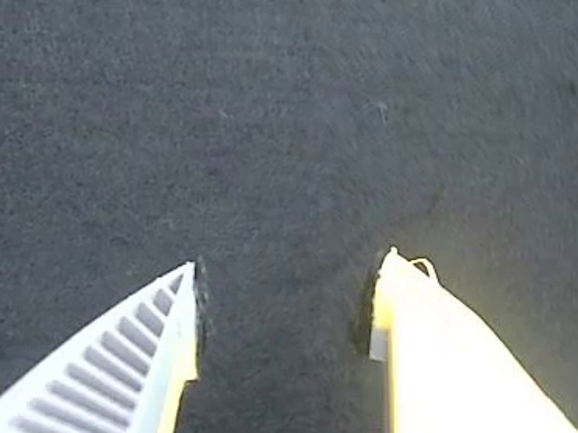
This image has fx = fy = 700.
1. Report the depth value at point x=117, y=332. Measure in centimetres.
about 11.2 centimetres
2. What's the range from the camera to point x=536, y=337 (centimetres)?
about 25.6 centimetres
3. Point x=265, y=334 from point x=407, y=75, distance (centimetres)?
about 10.4 centimetres
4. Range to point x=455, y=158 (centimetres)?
about 25.1 centimetres
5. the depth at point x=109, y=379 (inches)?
about 4.0 inches
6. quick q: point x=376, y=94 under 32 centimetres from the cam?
yes
